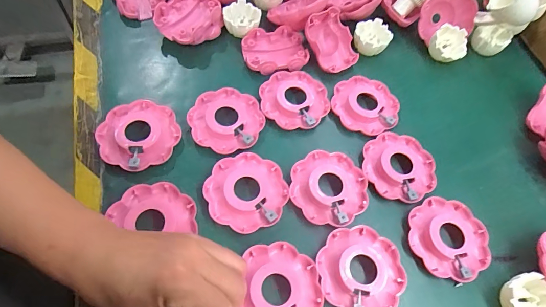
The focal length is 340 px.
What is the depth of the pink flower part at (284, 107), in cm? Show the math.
Edge pixels: (259, 103), (330, 103)
Real size ≈ 9.0 cm
Apparent size = 330 − 259 = 71 px
Distance from the camera = focal length × real size / apparent size = 340 × 9.0 / 71 = 43.1 cm
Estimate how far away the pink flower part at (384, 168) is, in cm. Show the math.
Edge pixels: (361, 167), (435, 167)
Real size ≈ 8.7 cm
Apparent size = 435 − 361 = 74 px
Distance from the camera = focal length × real size / apparent size = 340 × 8.7 / 74 = 40.0 cm
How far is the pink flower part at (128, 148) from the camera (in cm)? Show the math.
Edge pixels: (94, 135), (181, 135)
Real size ≈ 9.7 cm
Apparent size = 181 − 94 = 87 px
Distance from the camera = focal length × real size / apparent size = 340 × 9.7 / 87 = 37.9 cm
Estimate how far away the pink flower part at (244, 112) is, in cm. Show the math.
Edge pixels: (186, 119), (265, 119)
Real size ≈ 9.2 cm
Apparent size = 265 − 186 = 79 px
Distance from the camera = focal length × real size / apparent size = 340 × 9.2 / 79 = 39.6 cm
